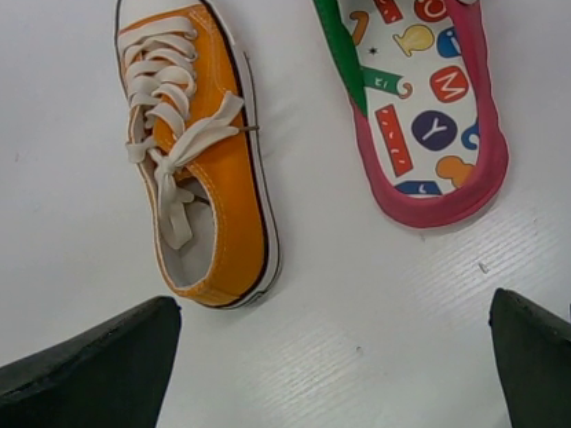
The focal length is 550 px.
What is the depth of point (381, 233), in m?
0.35
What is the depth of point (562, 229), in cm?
32.5
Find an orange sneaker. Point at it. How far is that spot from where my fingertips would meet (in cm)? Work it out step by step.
Where the fingertips would meet: at (333, 307), depth ≈ 14.9 cm
Orange sneaker: at (186, 77), depth ≈ 33.8 cm
Ahead = object depth - fingertip depth = 33.8 - 14.9 = 18.9 cm
Right of the fingertips ≈ -9.8 cm
Down from the fingertips ≈ -11.8 cm
Distance = √(ahead² + right² + down²) = √(18.9² + (-9.8)² + (-11.8)²) = 24.3 cm
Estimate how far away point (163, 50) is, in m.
0.35
